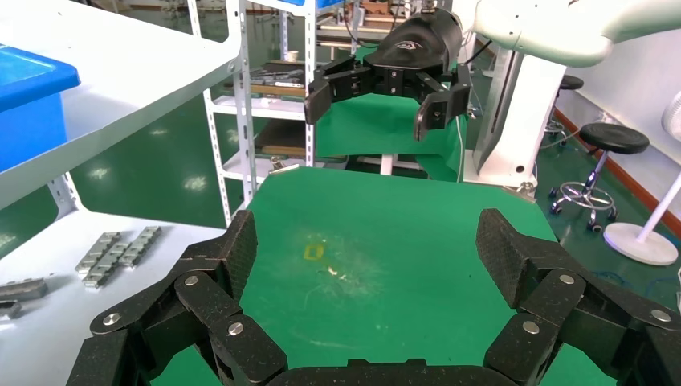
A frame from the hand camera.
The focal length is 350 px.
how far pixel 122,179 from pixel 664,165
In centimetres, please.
349.9
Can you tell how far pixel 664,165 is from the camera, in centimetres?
223.1
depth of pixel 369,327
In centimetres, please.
48.3
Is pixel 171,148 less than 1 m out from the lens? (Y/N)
N
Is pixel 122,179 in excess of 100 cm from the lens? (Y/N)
Y
